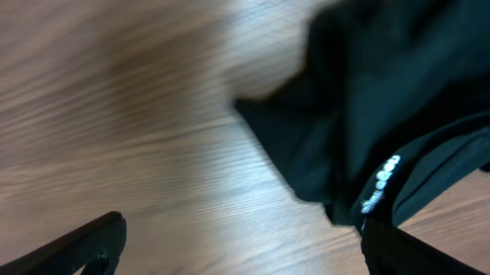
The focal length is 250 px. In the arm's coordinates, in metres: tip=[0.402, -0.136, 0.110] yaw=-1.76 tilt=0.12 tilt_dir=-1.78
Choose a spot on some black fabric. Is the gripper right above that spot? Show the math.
Black fabric: at (385, 99)
Spot straight below the gripper: (228, 116)
Gap right in the image ≈ 0.106 m
Gap up in the image ≈ 0.021 m
Image right, in the arm's axes = (cos(yaw), sin(yaw)) = (cos(-1.76), sin(-1.76)) = (-0.188, -0.982)
Image up, in the arm's axes = (-sin(yaw), cos(yaw)) = (0.982, -0.188)
Move = gap right · image right + gap up · image up = 0.106 · (-0.188, -0.982) + 0.021 · (0.982, -0.188) = (0.001, -0.108) m
New position = tip + move = (0.402, -0.136) + (0.001, -0.108) = (0.403, -0.244) m
Length of the move = √(0.001² + (-0.108)²) = 0.108 m
Lined up (within 0.02 m)? 0.108 ≥ 0.02, so no
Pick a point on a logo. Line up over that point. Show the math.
Logo: at (383, 175)
Spot straight below the gripper: (228, 116)
Gap right in the image ≈ 0.111 m
Gap up in the image ≈ -0.032 m
Image right, in the arm's axes = (cos(yaw), sin(yaw)) = (cos(-1.76), sin(-1.76)) = (-0.188, -0.982)
Image up, in the arm's axes = (-sin(yaw), cos(yaw)) = (0.982, -0.188)
Move = gap right · image right + gap up · image up = 0.111 · (-0.188, -0.982) + (-0.032) · (0.982, -0.188) = (-0.052, -0.103) m
New position = tip + move = (0.402, -0.136) + (-0.052, -0.103) = (0.350, -0.239) m
Length of the move = √((-0.052)² + (-0.103)²) = 0.115 m
Lined up before the move (within 0.02 m)? 0.115 ≥ 0.02, so no
